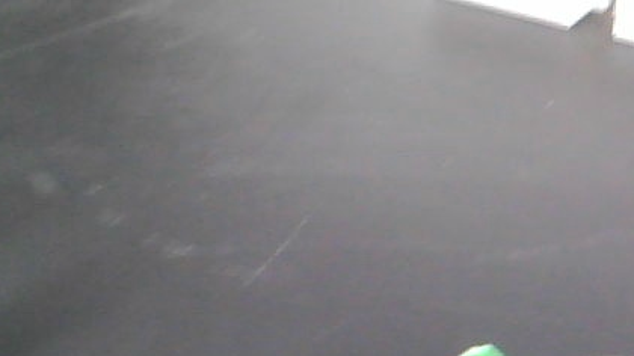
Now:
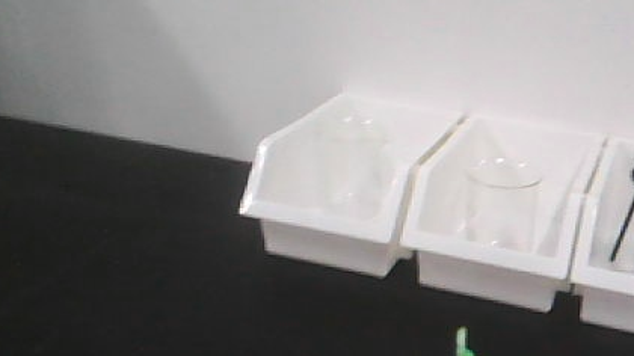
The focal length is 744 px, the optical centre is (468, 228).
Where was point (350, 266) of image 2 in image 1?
[529, 13]
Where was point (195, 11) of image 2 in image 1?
out of view
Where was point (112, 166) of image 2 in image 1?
out of view
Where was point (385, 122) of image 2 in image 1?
out of view
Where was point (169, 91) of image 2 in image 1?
out of view
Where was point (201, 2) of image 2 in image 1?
out of view
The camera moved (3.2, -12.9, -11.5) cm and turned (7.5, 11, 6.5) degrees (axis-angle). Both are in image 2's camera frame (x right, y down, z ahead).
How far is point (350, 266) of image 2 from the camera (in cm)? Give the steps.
In image 1: (529, 13)
Lens distortion: small
Corrected for the turn = (529, 13) rotated by (-7.5, -11, -6.5) degrees = (367, 117)
Disparity in y = 117 - 266 = -149 px
Pixels from centre = 117 - 228 = -111 px
Depth = (focal length × move down - pixels from centre × move ahead) / disparity = (744 × (-12.9) - (-111) × (-11.5)) / (-149) = (-9597.6 - 1276.5) / (-149) = -10874.1 / (-149) = 73.0 cm
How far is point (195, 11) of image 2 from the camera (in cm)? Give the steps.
In image 1: out of view, so can't triangulate
Estimated depth ≈ 89.6 cm
